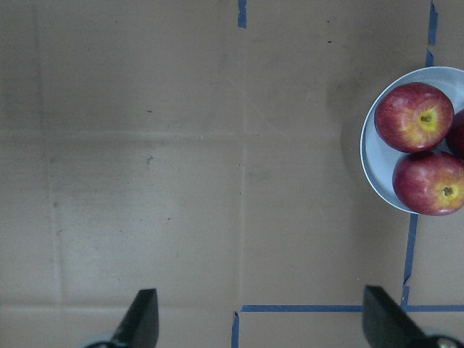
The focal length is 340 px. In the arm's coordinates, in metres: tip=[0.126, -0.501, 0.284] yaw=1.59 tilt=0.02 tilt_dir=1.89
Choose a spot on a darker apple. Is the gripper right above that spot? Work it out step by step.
Darker apple: at (453, 134)
Spot straight below the gripper: (239, 198)
Offset right in the image ≈ 0.255 m
Offset up in the image ≈ 0.077 m
Image right, in the arm's axes = (cos(yaw), sin(yaw)) = (cos(1.59), sin(1.59)) = (-0.019, 1.000)
Image up, in the arm's axes = (-sin(yaw), cos(yaw)) = (-1.000, -0.019)
Move = offset right × image right + offset up × image up = 0.255 × (-0.019, 1.000) + 0.077 × (-1.000, -0.019) = (-0.082, 0.254) m
Target = tip + move = (0.126, -0.501) + (-0.082, 0.254) = (0.044, -0.247) m
Distance to move = √((-0.082)² + 0.254²) = 0.267 m
Lined up (within 0.02 m)? 0.267 ≥ 0.02, so no
